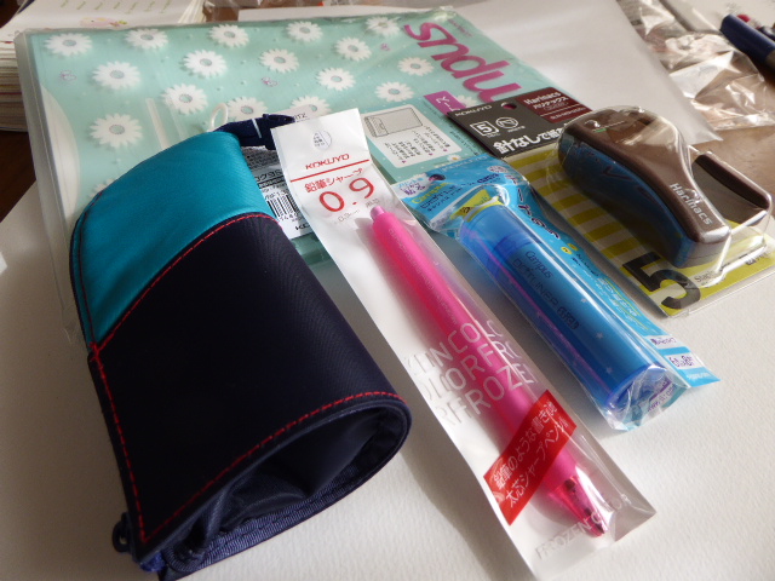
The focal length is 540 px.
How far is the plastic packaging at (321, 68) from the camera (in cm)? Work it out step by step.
Opposite edges: (36, 178), (546, 77)
Physical size: about 29.9 cm
Size in the image = sqrt((546 - 36)^2 + (178 - 77)^2) = 520 px
Depth = focal length * physical size / size in the image = 540 * 29.9 / 520 = 31.1 cm
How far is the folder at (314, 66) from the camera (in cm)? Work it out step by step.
Opposite edges: (54, 263), (546, 79)
Physical size: about 30.2 cm
Size in the image = sqrt((546 - 54)^2 + (263 - 79)^2) = 525 px
Depth = focal length * physical size / size in the image = 540 * 30.2 / 525 = 31.1 cm
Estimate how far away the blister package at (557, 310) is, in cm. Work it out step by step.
Opposite edges: (438, 169), (669, 406)
Physical size: about 14.4 cm
Size in the image = sqrt((669 - 438)^2 + (406 - 169)^2) = 331 px
Depth = focal length * physical size / size in the image = 540 * 14.4 / 331 = 23.5 cm
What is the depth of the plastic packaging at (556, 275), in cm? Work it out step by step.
Opposite edges: (434, 168), (667, 407)
Physical size: about 14.5 cm
Size in the image = sqrt((667 - 434)^2 + (407 - 168)^2) = 334 px
Depth = focal length * physical size / size in the image = 540 * 14.5 / 334 = 23.4 cm
